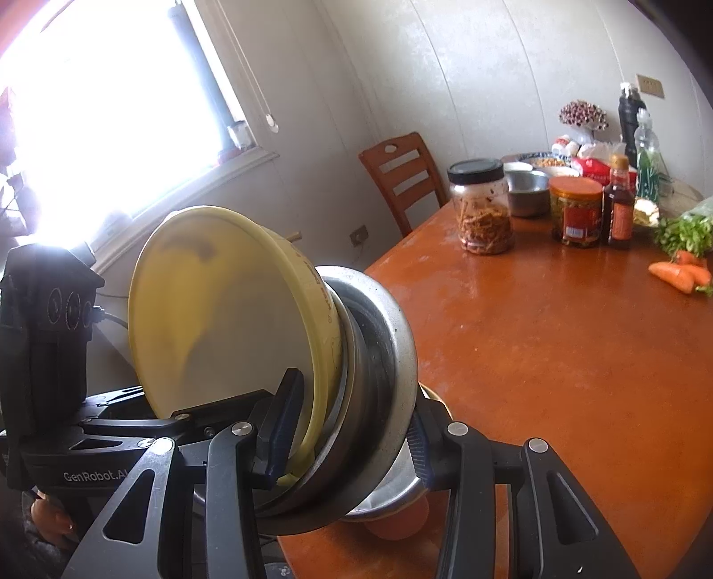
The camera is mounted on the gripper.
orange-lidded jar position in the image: (575,212)
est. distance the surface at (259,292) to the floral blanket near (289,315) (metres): no floral blanket in view
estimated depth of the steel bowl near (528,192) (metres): 0.39
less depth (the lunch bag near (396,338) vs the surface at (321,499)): no lunch bag visible
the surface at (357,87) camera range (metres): 1.11
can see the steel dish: yes
